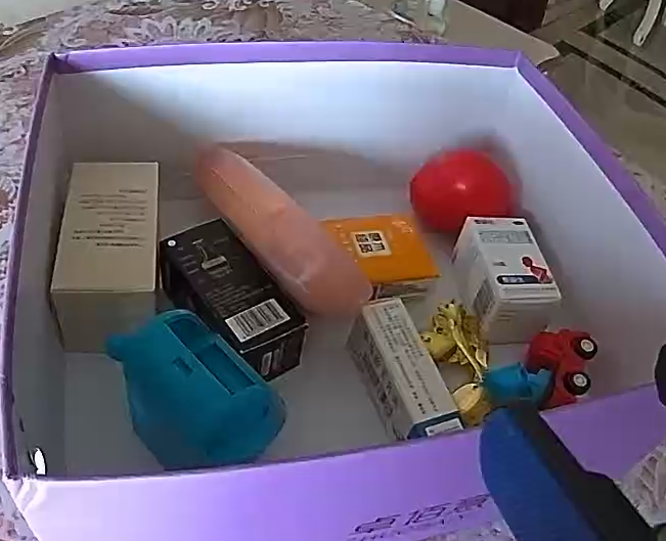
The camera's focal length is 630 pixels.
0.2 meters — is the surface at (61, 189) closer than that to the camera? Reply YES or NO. NO.
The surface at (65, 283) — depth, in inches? About 10.8 inches.
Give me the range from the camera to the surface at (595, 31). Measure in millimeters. I'd estimate 2768 millimeters.
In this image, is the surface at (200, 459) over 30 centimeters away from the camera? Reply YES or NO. NO.
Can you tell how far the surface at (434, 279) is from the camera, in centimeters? Somewhere near 35.6 centimeters.
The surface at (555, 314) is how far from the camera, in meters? Looks like 0.345 meters.
